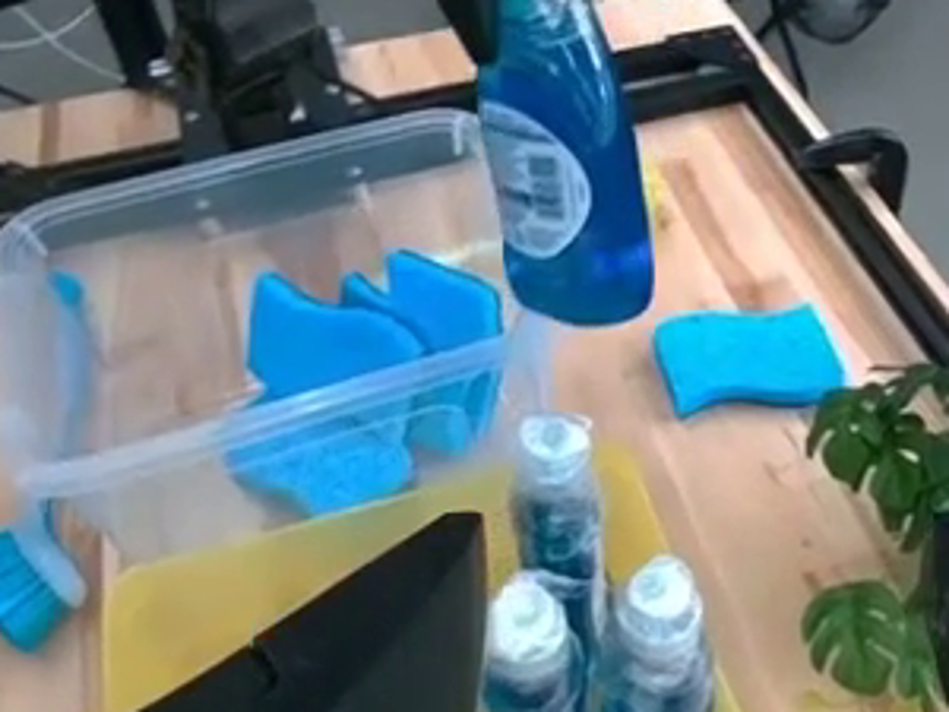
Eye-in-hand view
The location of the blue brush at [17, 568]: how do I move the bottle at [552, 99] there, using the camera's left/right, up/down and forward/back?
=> 28.3 cm left, then 19.4 cm down, then 16.0 cm forward
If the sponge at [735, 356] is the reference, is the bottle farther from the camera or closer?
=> closer
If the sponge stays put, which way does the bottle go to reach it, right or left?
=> right
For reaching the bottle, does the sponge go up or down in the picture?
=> up
